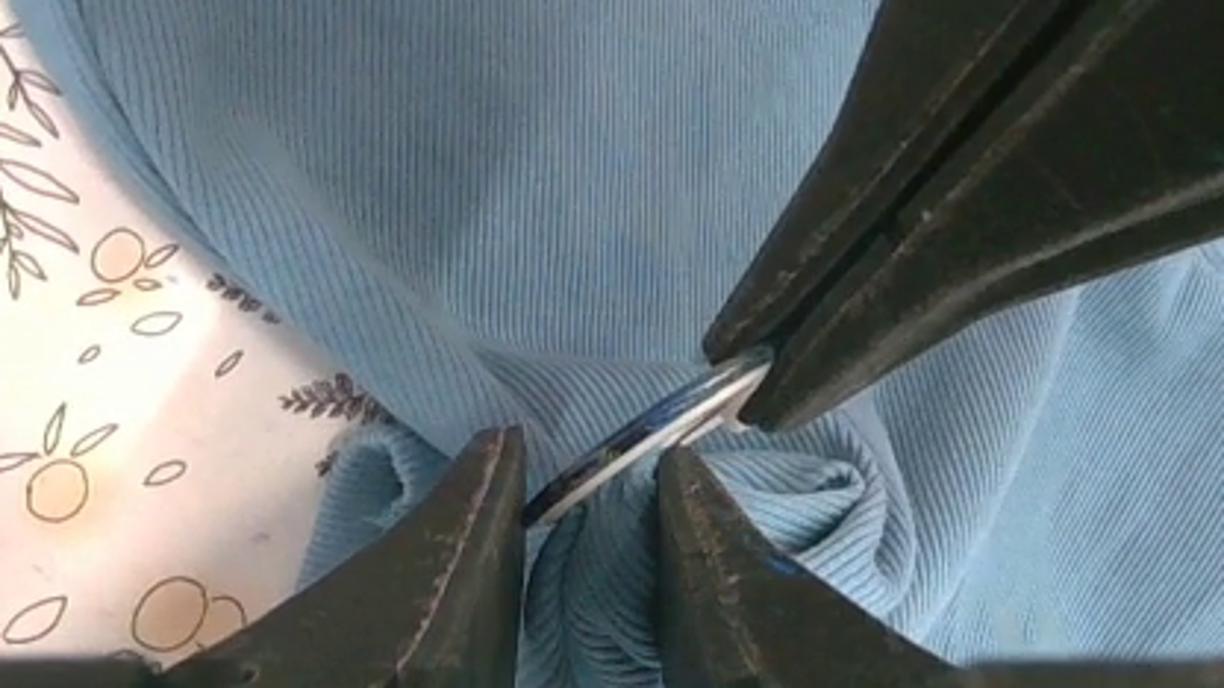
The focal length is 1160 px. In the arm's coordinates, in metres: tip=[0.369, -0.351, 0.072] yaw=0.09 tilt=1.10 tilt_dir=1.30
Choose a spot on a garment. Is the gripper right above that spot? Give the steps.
Garment: pixel (481, 63)
Spot straight below the gripper: (423, 462)
Gap right in the picture: about 0.008 m
Gap up in the picture: about 0.069 m
Picture right, in the arm's axes = (cos(yaw), sin(yaw)) = (cos(0.09), sin(0.09)) = (0.996, 0.090)
Picture up, in the arm's axes = (-sin(yaw), cos(yaw)) = (-0.090, 0.996)
Move = gap right * picture right + gap up * picture up = 0.008 * (0.996, 0.090) + 0.069 * (-0.090, 0.996) = (0.002, 0.069) m
New position = tip + move = (0.369, -0.351) + (0.002, 0.069) = (0.371, -0.282) m
Distance to move = sqrt(0.002^2 + 0.069^2) = 0.069 m
Lined up (within 0.02 m)? 0.069 >= 0.02, so no
